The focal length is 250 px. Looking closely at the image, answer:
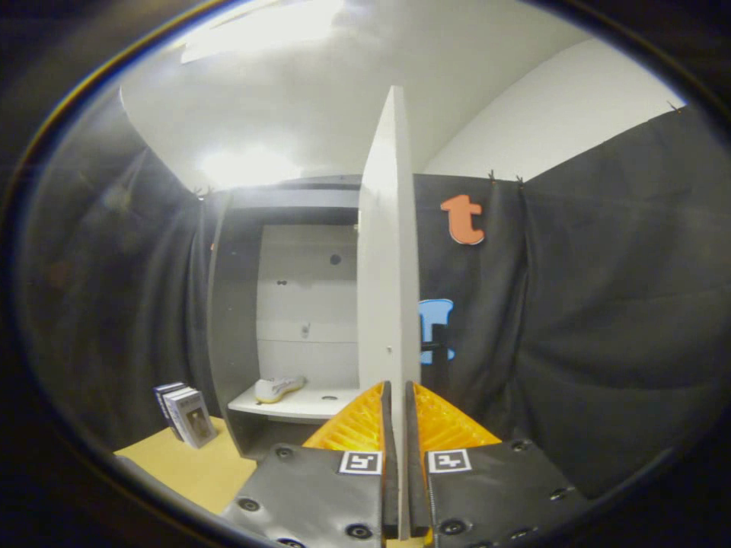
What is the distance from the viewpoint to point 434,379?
925 millimetres

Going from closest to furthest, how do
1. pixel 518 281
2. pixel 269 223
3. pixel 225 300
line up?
1. pixel 225 300
2. pixel 269 223
3. pixel 518 281

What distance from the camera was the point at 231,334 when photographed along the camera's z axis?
1.851 ft

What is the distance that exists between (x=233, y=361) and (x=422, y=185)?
1108 millimetres

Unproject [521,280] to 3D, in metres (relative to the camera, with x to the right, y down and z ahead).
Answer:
(0.682, 0.027, 0.941)

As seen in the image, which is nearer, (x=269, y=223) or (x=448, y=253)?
(x=269, y=223)

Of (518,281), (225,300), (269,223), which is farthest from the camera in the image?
(518,281)

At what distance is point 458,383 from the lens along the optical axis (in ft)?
2.990

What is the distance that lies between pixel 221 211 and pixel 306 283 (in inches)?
15.51

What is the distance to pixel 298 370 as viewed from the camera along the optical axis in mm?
743

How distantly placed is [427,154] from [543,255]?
79.11 inches

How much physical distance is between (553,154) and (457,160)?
1109 mm

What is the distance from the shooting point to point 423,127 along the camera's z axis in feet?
5.972

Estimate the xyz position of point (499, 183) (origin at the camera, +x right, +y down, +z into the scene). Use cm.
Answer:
(64.9, -53.1, 104.4)

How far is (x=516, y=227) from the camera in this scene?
0.983m

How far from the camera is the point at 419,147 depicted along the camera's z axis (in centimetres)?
219.3

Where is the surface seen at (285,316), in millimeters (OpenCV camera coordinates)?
(-266, 154, 778)

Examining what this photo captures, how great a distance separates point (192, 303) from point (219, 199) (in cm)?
64.1

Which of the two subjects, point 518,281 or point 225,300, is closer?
point 225,300

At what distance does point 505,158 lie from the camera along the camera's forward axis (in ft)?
3.945

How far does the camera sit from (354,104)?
4.821 feet

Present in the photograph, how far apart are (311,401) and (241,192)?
2.091 feet

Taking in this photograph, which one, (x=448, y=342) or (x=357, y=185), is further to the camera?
(x=448, y=342)
